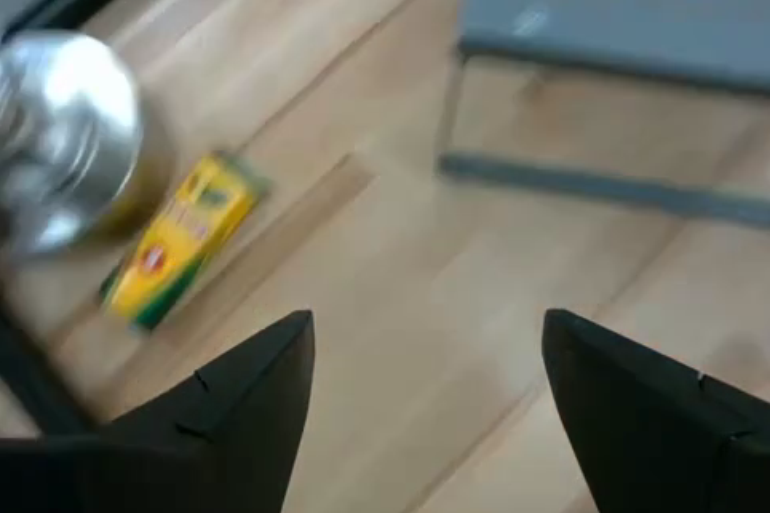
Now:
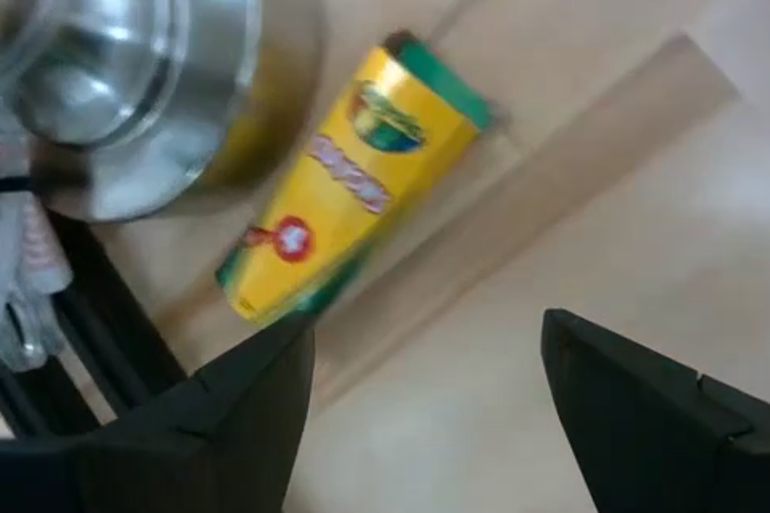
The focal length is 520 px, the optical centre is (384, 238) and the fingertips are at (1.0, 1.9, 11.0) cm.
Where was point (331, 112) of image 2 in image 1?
[179, 189]
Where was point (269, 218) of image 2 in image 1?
[137, 251]
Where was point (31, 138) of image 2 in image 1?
out of view
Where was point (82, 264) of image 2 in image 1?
out of view
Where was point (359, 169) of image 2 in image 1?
[193, 218]
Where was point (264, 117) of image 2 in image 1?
[136, 198]
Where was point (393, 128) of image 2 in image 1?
[213, 195]
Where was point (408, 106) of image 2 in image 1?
[221, 184]
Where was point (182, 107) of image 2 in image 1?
[84, 192]
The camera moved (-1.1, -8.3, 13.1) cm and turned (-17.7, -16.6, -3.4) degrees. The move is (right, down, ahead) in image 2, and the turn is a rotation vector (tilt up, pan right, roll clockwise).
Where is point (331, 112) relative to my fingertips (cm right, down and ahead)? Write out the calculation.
Match in image 1: (179, 189)
Lens distortion: small
Corrected for the turn = (179, 189) rotated by (17.7, 16.6, 3.4) degrees = (339, 17)
Disparity in y = 17 - 112 = -95 px
Pixels from centre = 17 - 238 = -221 px
Depth = (focal length × move down - pixels from centre × move ahead) / disparity = (520 × (-8.3) - (-221) × 13.1) / (-95) = (-4316 - (-2895.1)) / (-95) = -1420.9 / (-95) = 15.0 cm
Right of the camera = (x - centre x) × depth / focal length = (331 - 384) × 15.0 / 520 = -1.5 cm
Down from the camera = (y - centre y) × depth / focal length = (112 - 238) × 15.0 / 520 = -3.6 cm
From the fingertips = (right, down, depth) - fingertips = (-1.5, -3.6, 15.0) - (1.0, 1.9, 11.0) = (-2.5, -5.5, 4.0) cm
Would the fingertips close on that exact spot? no
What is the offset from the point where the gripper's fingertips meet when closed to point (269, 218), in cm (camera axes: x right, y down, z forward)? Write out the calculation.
Match in image 1: (137, 251)
Lens distortion: small
Corrected for the turn = (137, 251) rotated by (17.7, 16.6, 3.4) degrees = (302, 81)
Disparity in y = 81 - 218 = -137 px
Pixels from centre = 81 - 238 = -157 px
Depth = (focal length × move down - pixels from centre × move ahead) / disparity = (520 × (-8.3) - (-157) × 13.1) / (-137) = (-4316 - (-2056.7)) / (-137) = -2259.3 / (-137) = 16.5 cm
Right of the camera = (x - centre x) × depth / focal length = (269 - 384) × 16.5 / 520 = -3.6 cm
Down from the camera = (y - centre y) × depth / focal length = (218 - 238) × 16.5 / 520 = -0.6 cm
From the fingertips = (right, down, depth) - fingertips = (-3.6, -0.6, 16.5) - (1.0, 1.9, 11.0) = (-4.6, -2.5, 5.5) cm
Would the fingertips close on that exact spot? no
